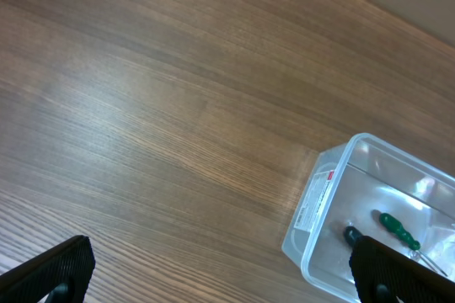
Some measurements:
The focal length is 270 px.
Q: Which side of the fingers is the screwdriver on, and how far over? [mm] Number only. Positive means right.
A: 246
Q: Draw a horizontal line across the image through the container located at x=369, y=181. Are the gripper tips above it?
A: no
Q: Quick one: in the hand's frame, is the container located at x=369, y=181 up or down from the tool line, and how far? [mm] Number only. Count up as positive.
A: -153
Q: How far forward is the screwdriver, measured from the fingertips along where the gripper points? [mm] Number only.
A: 249
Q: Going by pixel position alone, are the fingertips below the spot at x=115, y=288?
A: no
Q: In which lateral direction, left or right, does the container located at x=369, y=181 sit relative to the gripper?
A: right
